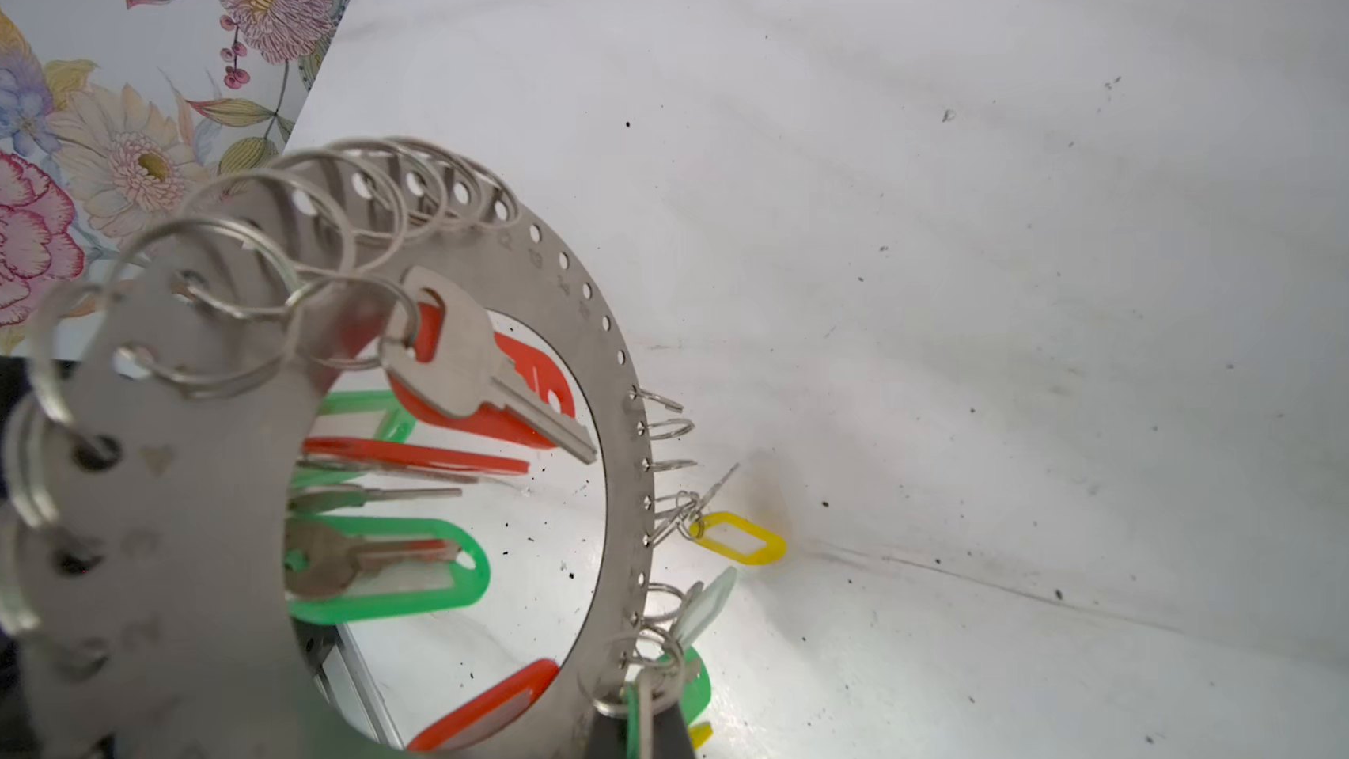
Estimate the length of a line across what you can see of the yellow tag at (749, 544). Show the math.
Real size ≈ 3.8 cm
Endpoints: (698, 520), (778, 558)
Size in pixels = sqrt((778 - 698)^2 + (558 - 520)^2) = 89 px
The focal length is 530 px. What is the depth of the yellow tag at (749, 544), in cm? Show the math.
Distance from the camera = focal length * real size / size in pixels = 530 * 3.8 / 89 = 22.6 cm
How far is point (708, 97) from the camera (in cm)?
26.8
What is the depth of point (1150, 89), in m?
0.181
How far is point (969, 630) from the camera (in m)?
0.191
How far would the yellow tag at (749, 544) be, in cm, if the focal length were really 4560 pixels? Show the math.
Distance from the camera = focal length * real size / size in pixels = 4560 * 3.8 / 89 = 194.7 cm
